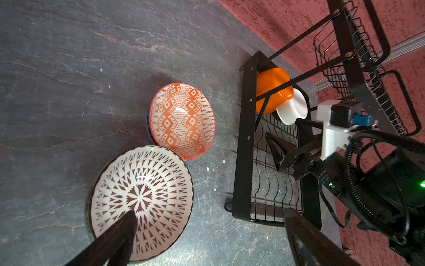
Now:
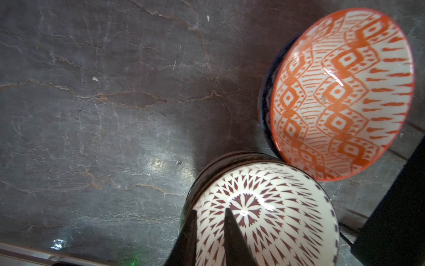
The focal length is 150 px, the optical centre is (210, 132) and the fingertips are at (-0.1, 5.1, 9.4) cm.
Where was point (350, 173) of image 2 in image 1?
[197, 156]
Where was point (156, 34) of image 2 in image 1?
[65, 94]
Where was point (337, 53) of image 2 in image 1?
[186, 102]
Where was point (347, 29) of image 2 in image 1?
[184, 91]
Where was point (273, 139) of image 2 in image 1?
[157, 143]
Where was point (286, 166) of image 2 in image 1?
[161, 149]
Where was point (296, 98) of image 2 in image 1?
[172, 124]
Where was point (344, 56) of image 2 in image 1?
[190, 103]
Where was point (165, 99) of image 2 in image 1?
[73, 139]
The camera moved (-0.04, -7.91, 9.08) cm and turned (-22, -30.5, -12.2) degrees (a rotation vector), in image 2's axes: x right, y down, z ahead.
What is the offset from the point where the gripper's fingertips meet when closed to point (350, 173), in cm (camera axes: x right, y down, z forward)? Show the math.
In image 1: (197, 156)
Lens distortion: small
With the camera's turn undone = (197, 156) rotated by (22, 30.5, 12.2) degrees = (284, 102)
Parallax in y = 102 − 173 = -71 px
Pixels from centre = 102 − 132 = -30 px
Depth = (focal length × move down − pixels from centre × move ahead) ÷ parallax = (150 × (-7.91) − (-30) × 9.08) ÷ (-71) = (-1186.5 − (-272.4)) ÷ (-71) = -914.1 ÷ (-71) = 12.9 cm
Right of the camera = (x − centre x) × depth ÷ focal length = (350 − 210) × 12.9 ÷ 150 = 12.0 cm
Down from the camera = (y − centre y) × depth ÷ focal length = (173 − 132) × 12.9 ÷ 150 = 3.5 cm
Offset = (right, down, depth) − fingertips = (12.0, 3.5, 12.9) − (-0.1, 5.1, 9.4) = (12.1, -1.6, 3.5) cm
If I closed now, would that point be between the fingertips? no
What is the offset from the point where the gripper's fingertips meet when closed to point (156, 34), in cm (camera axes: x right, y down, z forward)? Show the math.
In image 1: (65, 94)
Lens distortion: small
With the camera's turn undone = (65, 94) rotated by (22, 30.5, 12.2) degrees = (176, 24)
Parallax in x = 176 − 156 = 20 px
Pixels from centre = 176 − 210 = -34 px
Depth = (focal length × move right − pixels from centre × move ahead) ÷ parallax = (150 × (-0.04) − (-34) × 9.08) ÷ 20 = (-6 − (-308.72)) ÷ 20 = 302.72 ÷ 20 = 15.1 cm
Right of the camera ≈ -5.5 cm
Down from the camera ≈ -9.1 cm
Offset = (right, down, depth) − fingertips = (-5.5, -9.1, 15.1) − (-0.1, 5.1, 9.4) = (-5.4, -14.2, 5.7) cm
If I closed now, would that point be between the fingertips? no
